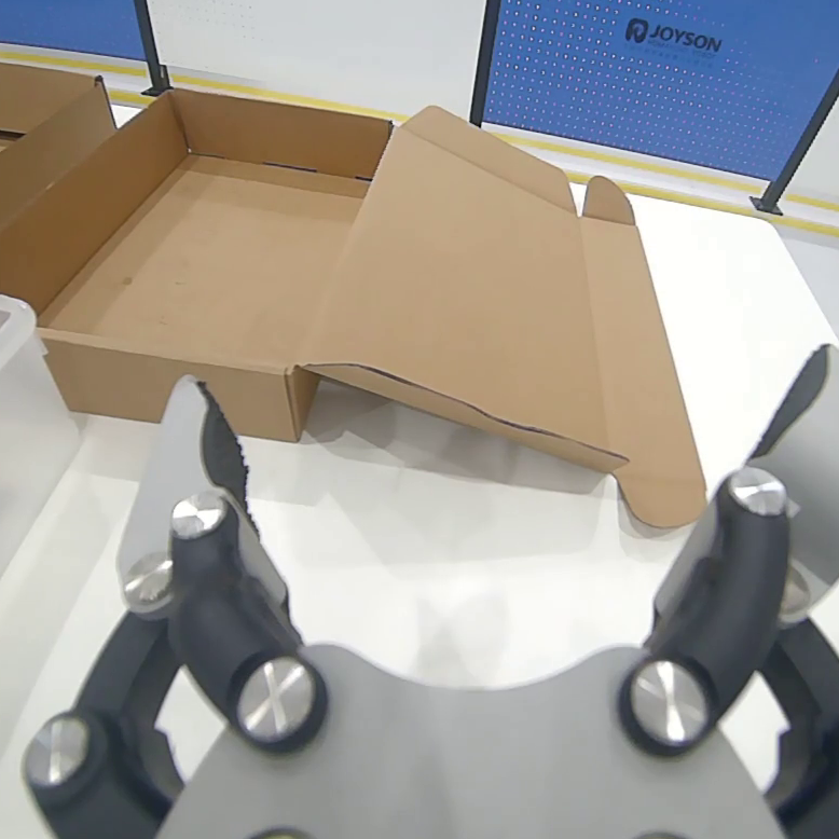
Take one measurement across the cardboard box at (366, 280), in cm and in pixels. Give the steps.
Real size ~ 47.9 cm
Opposite edges: (20, 212), (665, 340)
Apparent size = sqrt((665 - 20)**2 + (340 - 212)**2) = 658 px
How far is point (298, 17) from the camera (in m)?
2.133
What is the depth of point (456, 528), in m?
0.295
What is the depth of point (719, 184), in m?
2.485
